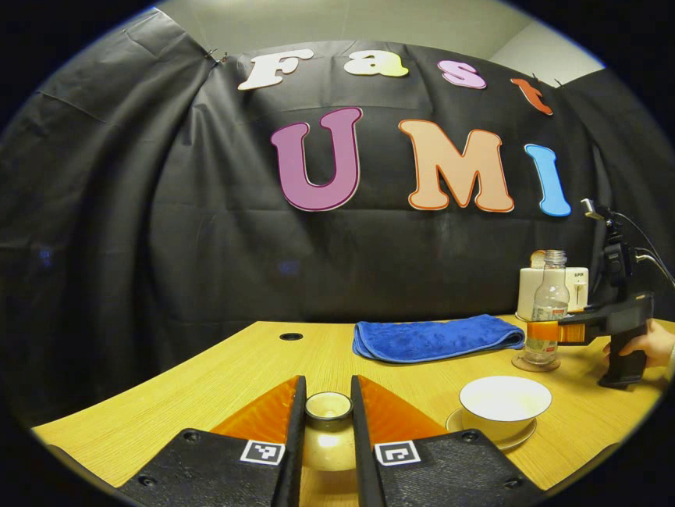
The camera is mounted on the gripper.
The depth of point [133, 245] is 0.421 metres.
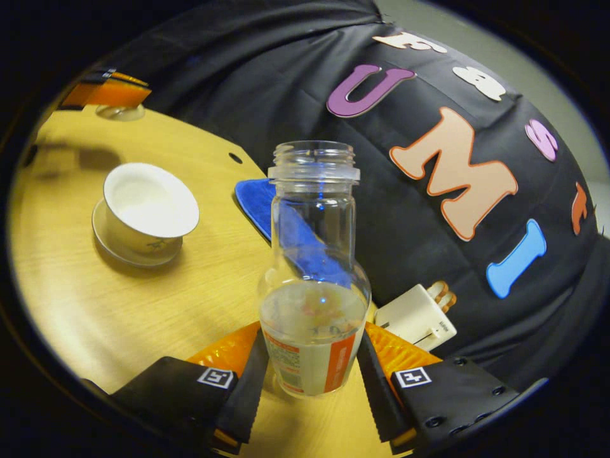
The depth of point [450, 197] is 0.463 metres.
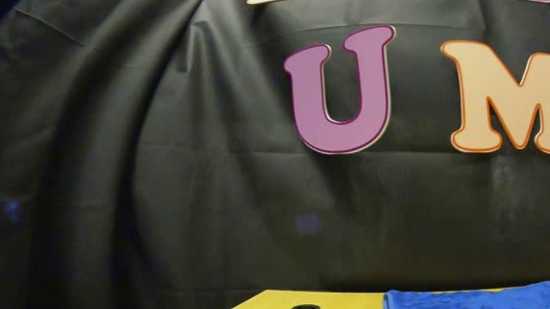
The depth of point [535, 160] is 0.499 metres.
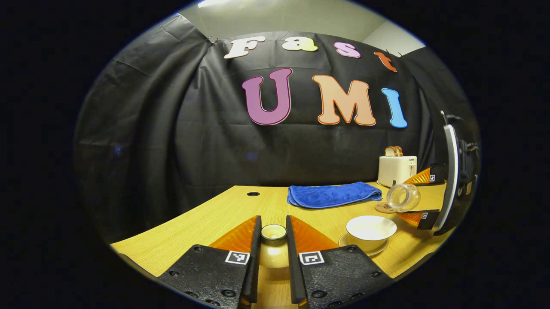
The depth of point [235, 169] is 0.703 metres.
